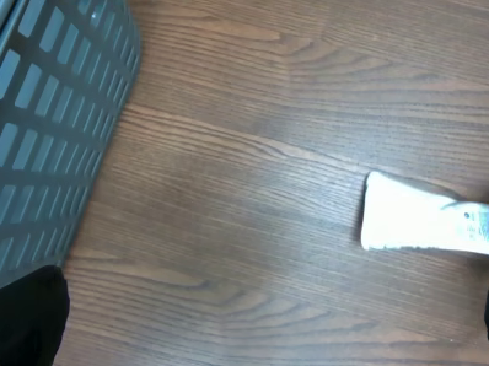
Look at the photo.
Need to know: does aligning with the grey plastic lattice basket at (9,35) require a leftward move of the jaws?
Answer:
yes
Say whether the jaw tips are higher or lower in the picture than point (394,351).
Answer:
higher
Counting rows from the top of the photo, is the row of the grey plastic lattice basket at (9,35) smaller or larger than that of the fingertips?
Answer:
smaller
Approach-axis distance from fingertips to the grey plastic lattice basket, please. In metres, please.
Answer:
0.123
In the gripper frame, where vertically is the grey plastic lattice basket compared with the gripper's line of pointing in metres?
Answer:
0.038 up
